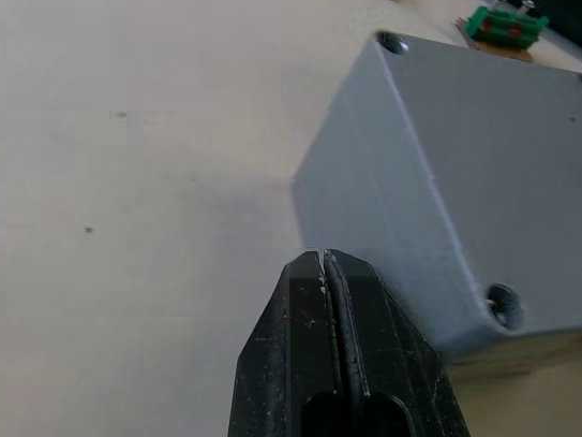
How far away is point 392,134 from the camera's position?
8.9cm

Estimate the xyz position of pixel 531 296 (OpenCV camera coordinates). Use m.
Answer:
(0.040, 0.013, 0.070)

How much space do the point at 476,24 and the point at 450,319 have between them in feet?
0.719

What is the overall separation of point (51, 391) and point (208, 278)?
0.042 m

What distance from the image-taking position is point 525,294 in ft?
0.228

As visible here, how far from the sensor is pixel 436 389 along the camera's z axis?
0.063 metres

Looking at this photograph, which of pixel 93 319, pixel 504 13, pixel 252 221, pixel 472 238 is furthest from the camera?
pixel 504 13

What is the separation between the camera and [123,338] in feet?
0.304

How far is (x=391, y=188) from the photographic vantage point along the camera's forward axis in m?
0.087

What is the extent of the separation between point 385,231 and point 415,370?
3.0 centimetres

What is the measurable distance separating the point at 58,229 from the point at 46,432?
4.6cm

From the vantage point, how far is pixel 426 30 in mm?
225

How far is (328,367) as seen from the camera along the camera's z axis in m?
0.062

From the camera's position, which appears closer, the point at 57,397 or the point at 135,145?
the point at 57,397

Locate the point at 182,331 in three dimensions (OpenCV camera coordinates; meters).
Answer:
(-0.025, 0.026, 0.097)

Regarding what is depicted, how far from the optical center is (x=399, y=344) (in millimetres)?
69

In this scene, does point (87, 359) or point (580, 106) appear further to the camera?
point (580, 106)

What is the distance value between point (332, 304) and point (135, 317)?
0.048 metres

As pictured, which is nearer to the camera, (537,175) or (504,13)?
(537,175)

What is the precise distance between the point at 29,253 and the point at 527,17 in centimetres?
26.8

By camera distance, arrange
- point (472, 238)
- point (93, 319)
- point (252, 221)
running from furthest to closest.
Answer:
1. point (252, 221)
2. point (93, 319)
3. point (472, 238)

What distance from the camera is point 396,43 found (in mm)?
100

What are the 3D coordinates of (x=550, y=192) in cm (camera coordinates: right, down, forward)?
(5.3, -0.5, 8.7)
